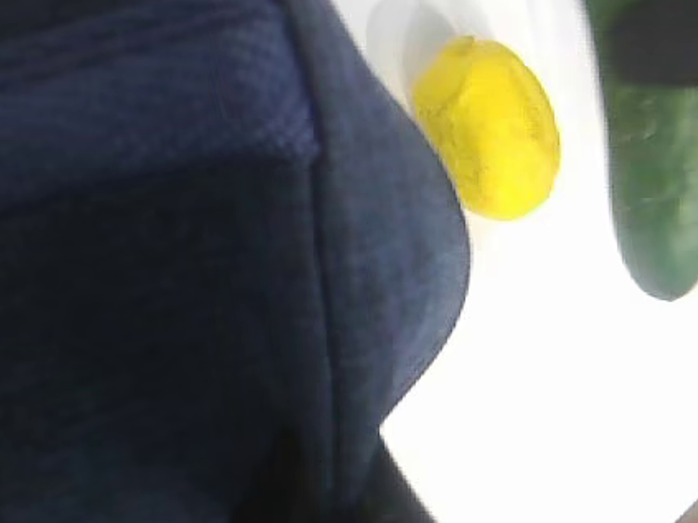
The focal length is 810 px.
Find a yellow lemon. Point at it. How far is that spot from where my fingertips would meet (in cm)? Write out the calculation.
Where the fingertips would meet: pixel (332, 516), depth ≈ 12.0 cm
Yellow lemon: pixel (484, 109), depth ≈ 27.0 cm
Forward = object depth − fingertip depth = 27.0 − 12.0 = 15.0 cm
Right of the fingertips ≈ 5.4 cm
Down from the fingertips ≈ -9.1 cm
Straight-line distance = √(forward² + right² + down²) = √(15.0² + 5.4² + (-9.1)²) = 18.4 cm
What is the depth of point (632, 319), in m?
0.37
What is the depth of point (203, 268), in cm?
10.7
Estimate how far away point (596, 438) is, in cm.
36.4
